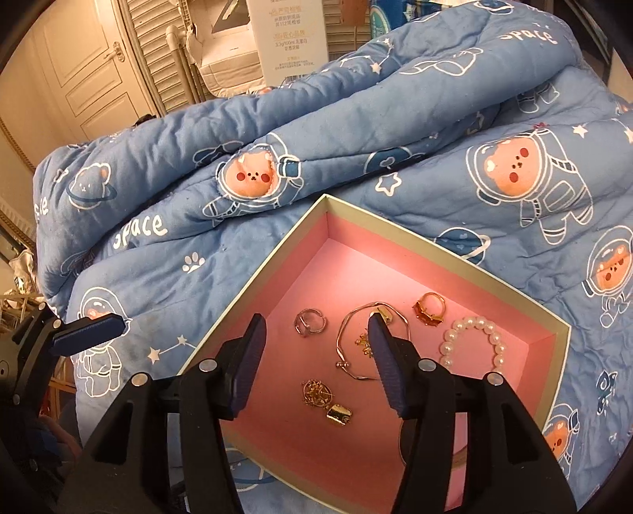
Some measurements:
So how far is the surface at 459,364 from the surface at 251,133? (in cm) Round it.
24 cm

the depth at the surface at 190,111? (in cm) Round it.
17 cm

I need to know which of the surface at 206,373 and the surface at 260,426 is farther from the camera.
The surface at 260,426

